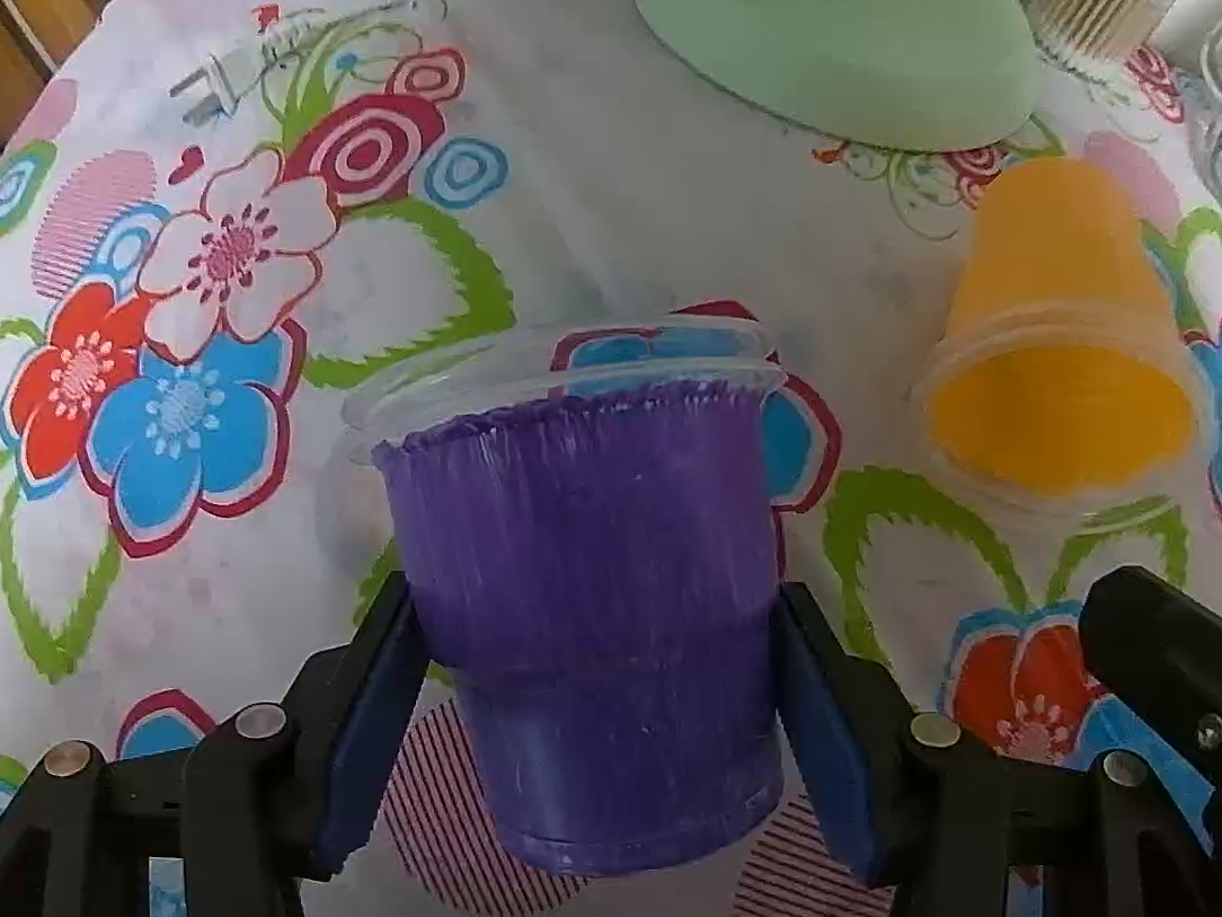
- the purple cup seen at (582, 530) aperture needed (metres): 0.052
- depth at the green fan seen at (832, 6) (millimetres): 207
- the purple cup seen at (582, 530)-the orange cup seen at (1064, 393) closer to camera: purple cup
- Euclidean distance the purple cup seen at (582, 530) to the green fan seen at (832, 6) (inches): 8.5
